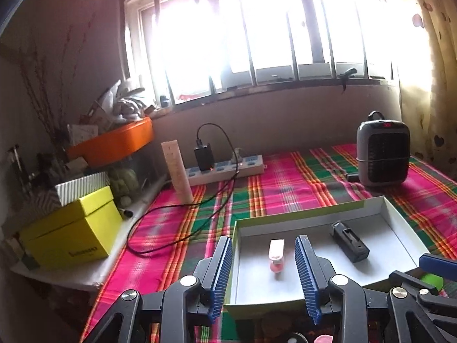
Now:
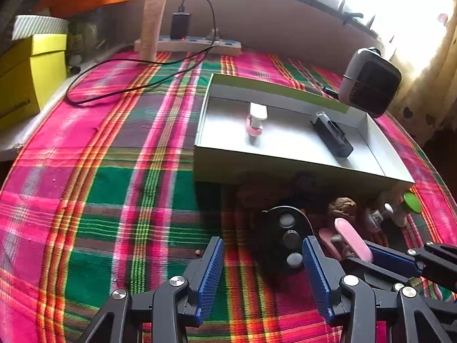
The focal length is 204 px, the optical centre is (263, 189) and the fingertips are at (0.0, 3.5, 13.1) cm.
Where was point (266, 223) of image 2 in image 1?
out of view
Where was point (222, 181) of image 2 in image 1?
[253, 317]
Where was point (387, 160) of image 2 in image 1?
[408, 240]
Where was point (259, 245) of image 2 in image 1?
out of view
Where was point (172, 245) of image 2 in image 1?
out of view
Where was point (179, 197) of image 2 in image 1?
[225, 331]
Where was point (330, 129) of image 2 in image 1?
[345, 239]
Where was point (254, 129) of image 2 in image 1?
[276, 266]
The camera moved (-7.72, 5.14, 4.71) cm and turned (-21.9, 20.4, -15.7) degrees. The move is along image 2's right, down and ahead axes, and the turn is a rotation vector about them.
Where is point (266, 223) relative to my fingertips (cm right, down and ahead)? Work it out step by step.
In image 1: out of view, so can't triangulate
Depth by eye: about 13.2 cm
Right of the camera = (x - centre x) * depth / focal length = (266 - 263) * 13.2 / 204 = 0.2 cm
Down from the camera = (y - centre y) * depth / focal length = (223 - 189) * 13.2 / 204 = 2.2 cm
From the fingertips = (right, down, depth) - fingertips = (0.2, 2.2, 13.2) - (0.0, 3.5, 13.1) = (0.2, -1.3, 0.1) cm
Would the fingertips close on that exact spot? maybe
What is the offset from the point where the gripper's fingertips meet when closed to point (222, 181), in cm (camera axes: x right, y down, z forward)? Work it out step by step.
In image 1: (253, 317)
Lens distortion: too large to triangulate
Depth by eye: about 15.5 cm
Right of the camera = (x - centre x) * depth / focal length = (222 - 263) * 15.5 / 204 = -3.1 cm
Down from the camera = (y - centre y) * depth / focal length = (181 - 189) * 15.5 / 204 = -0.6 cm
From the fingertips = (right, down, depth) - fingertips = (-3.1, -0.6, 15.5) - (0.0, 3.5, 13.1) = (-3.1, -4.1, 2.4) cm
Would the fingertips close on that exact spot? no
